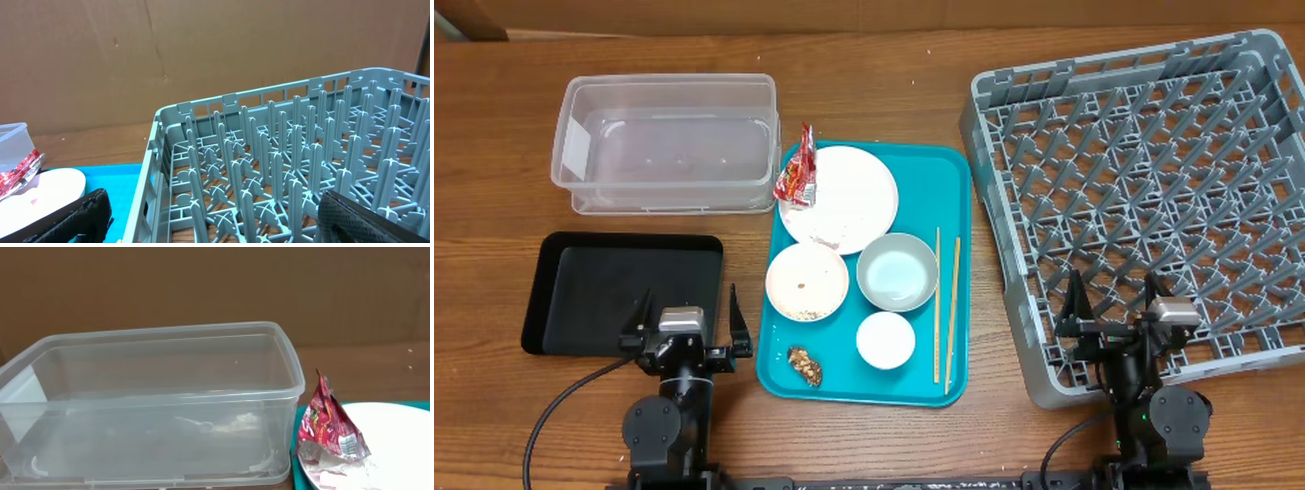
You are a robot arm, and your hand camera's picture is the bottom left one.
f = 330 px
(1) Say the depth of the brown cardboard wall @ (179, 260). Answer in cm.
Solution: 55.5 cm
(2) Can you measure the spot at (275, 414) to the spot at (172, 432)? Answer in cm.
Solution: 9.3 cm
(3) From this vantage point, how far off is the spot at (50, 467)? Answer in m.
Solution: 0.324 m
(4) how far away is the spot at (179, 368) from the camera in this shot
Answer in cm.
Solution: 45.8 cm
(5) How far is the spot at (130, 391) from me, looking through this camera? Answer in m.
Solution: 0.477 m
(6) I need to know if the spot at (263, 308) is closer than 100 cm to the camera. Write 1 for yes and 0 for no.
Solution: 1
